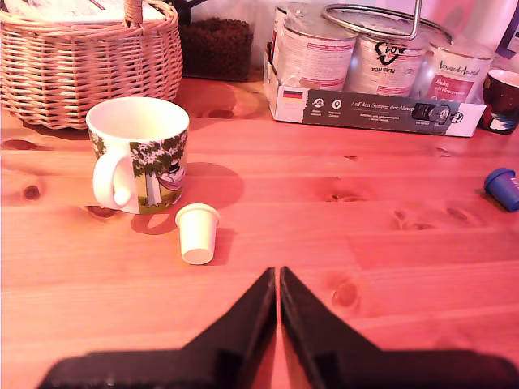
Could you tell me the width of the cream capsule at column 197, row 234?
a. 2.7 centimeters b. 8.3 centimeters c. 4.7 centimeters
a
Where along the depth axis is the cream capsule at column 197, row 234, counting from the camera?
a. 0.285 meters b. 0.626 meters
a
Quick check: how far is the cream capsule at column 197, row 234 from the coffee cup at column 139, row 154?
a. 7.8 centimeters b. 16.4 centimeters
a
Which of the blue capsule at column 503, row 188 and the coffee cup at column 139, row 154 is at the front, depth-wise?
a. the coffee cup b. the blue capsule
a
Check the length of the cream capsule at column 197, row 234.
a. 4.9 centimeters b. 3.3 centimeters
a
